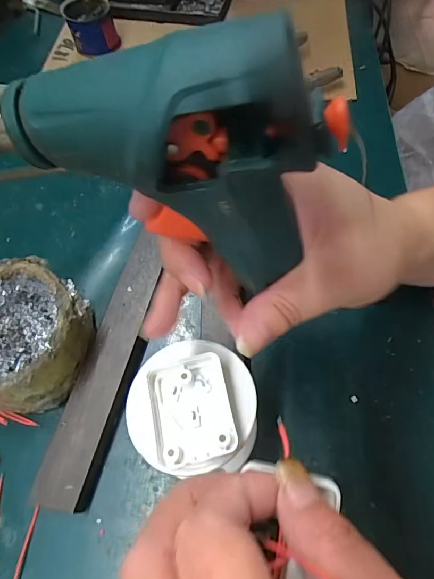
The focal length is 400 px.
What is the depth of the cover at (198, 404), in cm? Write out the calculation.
Edge pixels: (174, 364), (199, 469)
Actual size ≈ 5.3 cm
Apparent size = √((199 − 174)² + (469 − 364)²) = 108 px
Depth = focal length × actual size / apparent size = 400 × 5.3 / 108 = 19.6 cm
